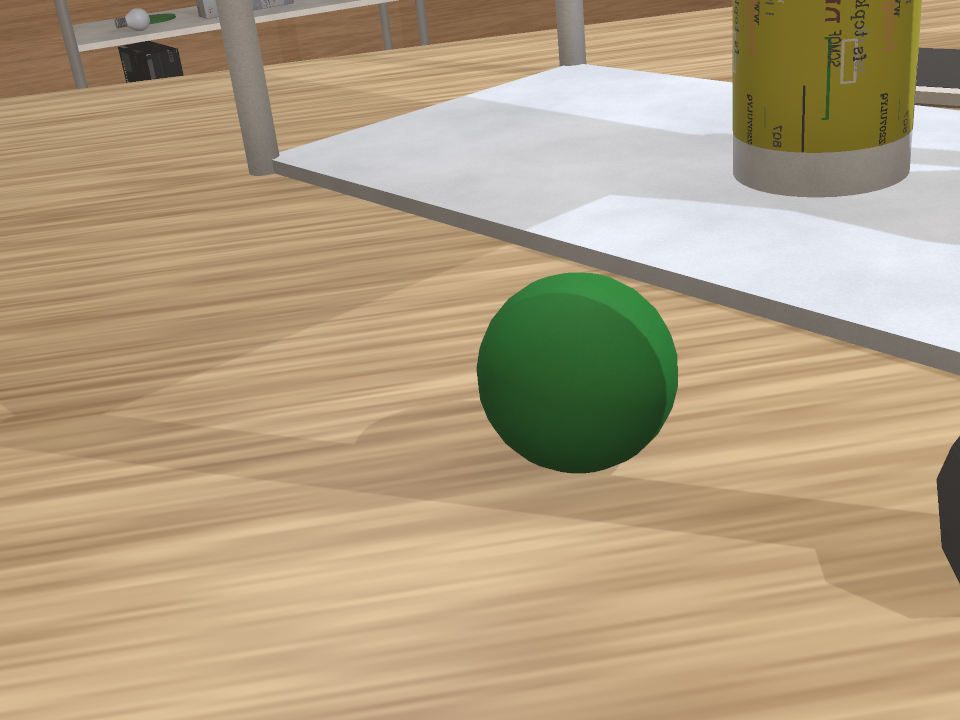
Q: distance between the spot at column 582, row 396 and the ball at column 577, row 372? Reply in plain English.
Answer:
About 5 millimetres.
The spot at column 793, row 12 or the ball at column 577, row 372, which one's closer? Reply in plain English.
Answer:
The closer one is the ball at column 577, row 372.
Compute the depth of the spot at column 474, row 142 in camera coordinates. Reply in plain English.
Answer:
Its depth is about 471 millimetres.
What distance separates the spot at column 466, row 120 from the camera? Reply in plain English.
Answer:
505 millimetres from the camera.
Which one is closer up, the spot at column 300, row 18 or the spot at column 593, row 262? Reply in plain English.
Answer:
Looks like the spot at column 593, row 262.
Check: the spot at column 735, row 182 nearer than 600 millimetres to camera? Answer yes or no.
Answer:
Yes
